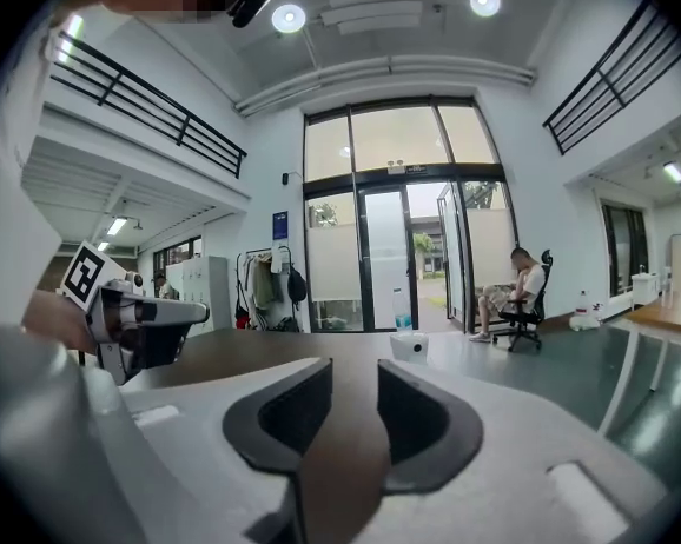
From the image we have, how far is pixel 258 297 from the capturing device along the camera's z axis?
2.264 m

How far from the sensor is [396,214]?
255.6 cm

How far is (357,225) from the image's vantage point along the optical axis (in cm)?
265.7

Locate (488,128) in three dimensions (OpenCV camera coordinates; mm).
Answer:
(2529, -2545, 2024)

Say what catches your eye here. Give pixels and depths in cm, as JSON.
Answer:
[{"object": "office chair", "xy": [518, 303], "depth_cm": 144.4}, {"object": "bottle", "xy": [403, 318], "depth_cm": 66.4}]

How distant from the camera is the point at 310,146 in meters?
2.915

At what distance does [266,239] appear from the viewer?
2.774 m

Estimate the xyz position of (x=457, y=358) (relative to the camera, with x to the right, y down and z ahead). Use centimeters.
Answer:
(131.3, 98.7, 166.0)

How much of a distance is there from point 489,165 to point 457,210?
103.3cm

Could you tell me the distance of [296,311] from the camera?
2488 mm

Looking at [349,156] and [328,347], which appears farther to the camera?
[349,156]

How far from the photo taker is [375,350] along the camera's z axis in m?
0.627

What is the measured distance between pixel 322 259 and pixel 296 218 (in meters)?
0.763

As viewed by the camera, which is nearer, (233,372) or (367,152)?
(233,372)

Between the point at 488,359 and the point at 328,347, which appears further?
the point at 488,359

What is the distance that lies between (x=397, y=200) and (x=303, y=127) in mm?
2344

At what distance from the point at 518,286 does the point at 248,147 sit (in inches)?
192.18

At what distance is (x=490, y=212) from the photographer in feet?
6.980
